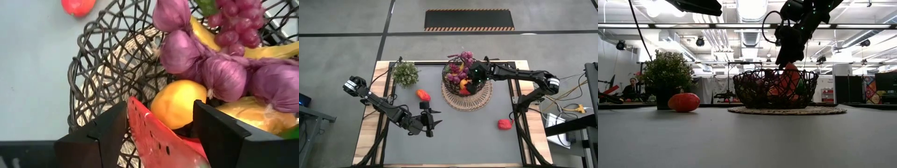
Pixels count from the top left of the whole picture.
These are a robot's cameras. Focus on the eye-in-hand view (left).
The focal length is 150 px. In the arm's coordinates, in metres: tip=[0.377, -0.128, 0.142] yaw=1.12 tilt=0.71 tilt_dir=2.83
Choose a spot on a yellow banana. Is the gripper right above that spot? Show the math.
Yellow banana: pixel (261, 50)
Going straight down, the gripper lands at: (165, 118)
Gap right in the picture ≈ 0.119 m
Gap up in the picture ≈ 0.078 m
Picture right, in the arm's axes = (cos(yaw), sin(yaw)) = (cos(1.12), sin(1.12)) = (0.436, 0.900)
Picture up, in the arm's axes = (-sin(yaw), cos(yaw)) = (-0.900, 0.436)
Move = gap right × picture right + gap up × picture up = 0.119 × (0.436, 0.900) + 0.078 × (-0.900, 0.436) = (-0.018, 0.141) m
Goal = tip + move = (0.377, -0.128) + (-0.018, 0.141) = (0.359, 0.013) m
Length of the move = √((-0.018)² + 0.141²) = 0.142 m
Lined up (within 0.02 m)? 0.142 ≥ 0.02, so no
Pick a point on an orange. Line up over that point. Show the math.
Orange: pixel (177, 103)
Going straight down, the gripper lands at: (165, 118)
Gap right in the picture ≈ 0.015 m
Gap up in the picture ≈ 0.015 m
Picture right, in the arm's axes = (cos(yaw), sin(yaw)) = (cos(1.12), sin(1.12)) = (0.436, 0.900)
Picture up, in the arm's axes = (-sin(yaw), cos(yaw)) = (-0.900, 0.436)
Move = gap right × picture right + gap up × picture up = 0.015 × (0.436, 0.900) + 0.015 × (-0.900, 0.436) = (-0.007, 0.020) m
Goal = tip + move = (0.377, -0.128) + (-0.007, 0.020) = (0.370, -0.108) m
Length of the move = √((-0.007)² + 0.020²) = 0.021 m
Lined up already (within 0.02 m)? 0.021 ≥ 0.02, so no
